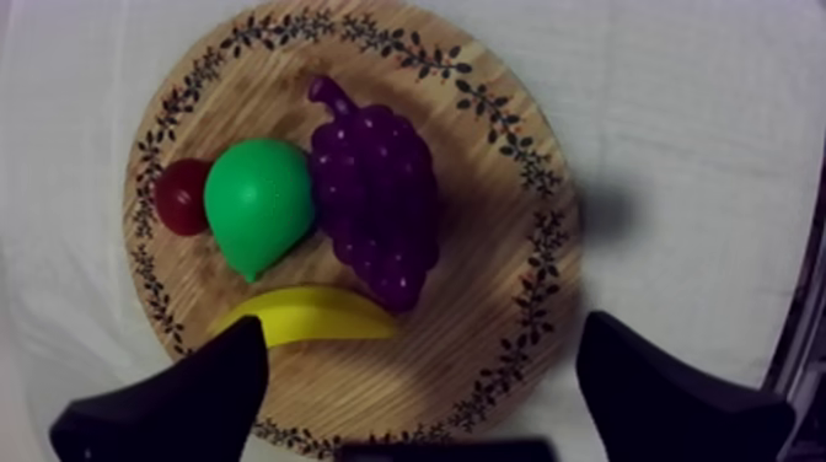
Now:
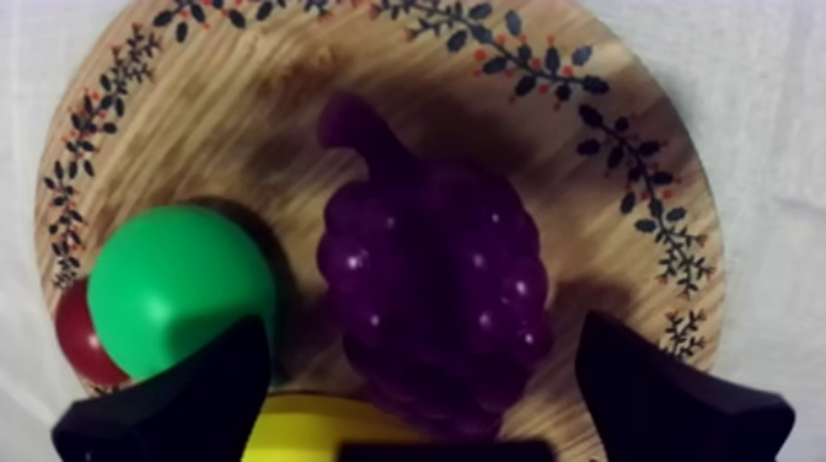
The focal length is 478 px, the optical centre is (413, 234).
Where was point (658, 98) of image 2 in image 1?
[503, 71]
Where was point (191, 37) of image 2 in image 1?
[242, 55]
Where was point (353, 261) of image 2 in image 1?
[323, 159]
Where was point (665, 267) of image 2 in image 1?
[525, 178]
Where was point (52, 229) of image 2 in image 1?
[138, 177]
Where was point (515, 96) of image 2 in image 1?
[419, 78]
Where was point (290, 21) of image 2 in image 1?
[298, 45]
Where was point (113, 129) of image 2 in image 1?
[191, 109]
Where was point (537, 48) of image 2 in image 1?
[429, 50]
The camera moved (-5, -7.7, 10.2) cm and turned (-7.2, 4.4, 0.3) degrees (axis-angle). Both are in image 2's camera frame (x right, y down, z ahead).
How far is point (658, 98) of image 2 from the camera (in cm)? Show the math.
In image 1: (503, 71)
Lens distortion: too large to triangulate
Depth ≈ 13.7 cm
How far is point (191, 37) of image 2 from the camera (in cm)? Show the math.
In image 1: (242, 55)
Lens distortion: too large to triangulate
Depth ≈ 15.2 cm
